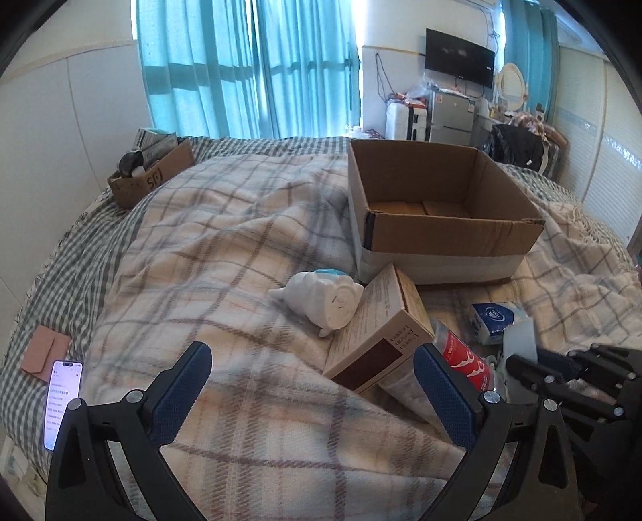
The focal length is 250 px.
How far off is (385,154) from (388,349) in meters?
0.29

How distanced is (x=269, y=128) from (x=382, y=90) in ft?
3.70

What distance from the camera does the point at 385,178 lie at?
1.136ft

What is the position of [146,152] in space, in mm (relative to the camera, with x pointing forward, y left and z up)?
(423, 377, 280)

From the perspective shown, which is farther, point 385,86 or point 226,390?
point 385,86

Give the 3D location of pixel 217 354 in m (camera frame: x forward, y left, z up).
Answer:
(0.147, 0.061, -0.052)

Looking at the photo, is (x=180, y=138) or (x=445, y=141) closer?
(x=180, y=138)

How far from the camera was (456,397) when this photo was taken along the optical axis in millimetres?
66

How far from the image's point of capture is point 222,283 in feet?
0.68

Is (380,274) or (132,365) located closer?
(132,365)

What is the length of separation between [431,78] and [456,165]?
2128 mm

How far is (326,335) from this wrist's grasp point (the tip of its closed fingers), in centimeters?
6.3

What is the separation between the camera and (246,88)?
4.709ft

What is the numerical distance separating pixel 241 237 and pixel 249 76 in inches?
81.11

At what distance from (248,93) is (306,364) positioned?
6.986 ft

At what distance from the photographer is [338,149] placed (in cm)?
53.7

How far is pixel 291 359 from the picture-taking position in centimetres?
15.6

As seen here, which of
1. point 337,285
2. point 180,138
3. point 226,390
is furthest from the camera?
point 180,138

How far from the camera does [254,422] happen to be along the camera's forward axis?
0.376 ft

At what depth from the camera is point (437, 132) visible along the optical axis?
157.2cm

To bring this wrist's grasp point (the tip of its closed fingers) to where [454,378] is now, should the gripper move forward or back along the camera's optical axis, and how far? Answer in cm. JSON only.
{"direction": "back", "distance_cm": 5.7}

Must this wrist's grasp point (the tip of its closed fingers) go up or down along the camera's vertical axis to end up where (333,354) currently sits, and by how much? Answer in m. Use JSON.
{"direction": "down", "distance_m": 0.023}

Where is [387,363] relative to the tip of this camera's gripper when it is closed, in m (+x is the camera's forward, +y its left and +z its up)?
(0.010, -0.047, -0.020)

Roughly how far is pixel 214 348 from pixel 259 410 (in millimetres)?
53

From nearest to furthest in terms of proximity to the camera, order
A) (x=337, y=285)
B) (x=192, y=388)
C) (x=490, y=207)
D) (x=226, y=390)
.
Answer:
1. (x=192, y=388)
2. (x=226, y=390)
3. (x=337, y=285)
4. (x=490, y=207)

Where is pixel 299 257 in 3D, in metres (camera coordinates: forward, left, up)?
(0.269, 0.013, 0.018)

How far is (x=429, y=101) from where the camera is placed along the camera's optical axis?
145.8 centimetres
